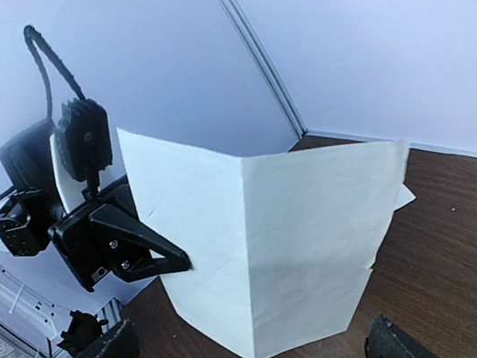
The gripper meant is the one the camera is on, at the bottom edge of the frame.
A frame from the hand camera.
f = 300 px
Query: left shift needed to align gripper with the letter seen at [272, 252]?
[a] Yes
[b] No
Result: b
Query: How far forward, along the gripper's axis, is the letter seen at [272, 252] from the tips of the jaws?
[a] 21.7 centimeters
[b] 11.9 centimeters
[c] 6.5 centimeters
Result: c
